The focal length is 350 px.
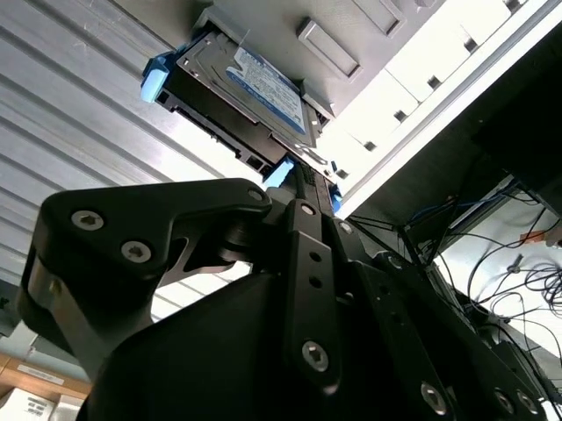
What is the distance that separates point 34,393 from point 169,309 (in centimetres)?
56.8

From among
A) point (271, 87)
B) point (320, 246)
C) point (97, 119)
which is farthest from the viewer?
point (97, 119)

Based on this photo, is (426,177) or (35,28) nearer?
(35,28)

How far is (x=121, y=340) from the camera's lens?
6.6 cm

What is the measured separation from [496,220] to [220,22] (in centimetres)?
133.3

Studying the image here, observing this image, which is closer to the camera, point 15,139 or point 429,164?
point 15,139

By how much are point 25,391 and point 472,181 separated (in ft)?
4.663

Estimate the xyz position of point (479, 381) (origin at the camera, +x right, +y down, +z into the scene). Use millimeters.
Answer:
(44, 39, 76)

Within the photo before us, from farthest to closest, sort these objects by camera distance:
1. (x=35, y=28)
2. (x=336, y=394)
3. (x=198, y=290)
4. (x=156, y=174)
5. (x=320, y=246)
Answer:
(x=198, y=290) > (x=156, y=174) > (x=35, y=28) > (x=320, y=246) > (x=336, y=394)

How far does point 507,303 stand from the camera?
151.8 cm

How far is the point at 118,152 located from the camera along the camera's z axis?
0.344m

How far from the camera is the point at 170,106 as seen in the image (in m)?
0.167

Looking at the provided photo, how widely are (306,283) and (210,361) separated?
0.095ft

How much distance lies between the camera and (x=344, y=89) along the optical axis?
1.004 ft

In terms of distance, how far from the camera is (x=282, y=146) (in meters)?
0.178

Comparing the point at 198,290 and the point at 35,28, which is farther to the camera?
the point at 198,290

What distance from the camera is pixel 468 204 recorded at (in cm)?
114.3

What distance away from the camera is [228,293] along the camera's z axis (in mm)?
78

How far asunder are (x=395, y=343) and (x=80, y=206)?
0.245 feet

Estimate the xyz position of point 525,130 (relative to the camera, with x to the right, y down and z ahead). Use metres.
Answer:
(0.735, -0.234, 1.028)

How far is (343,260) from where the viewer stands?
0.103 m

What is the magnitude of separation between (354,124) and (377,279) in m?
0.262

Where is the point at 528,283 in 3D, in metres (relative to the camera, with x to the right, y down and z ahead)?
(1.047, 0.318, 1.450)
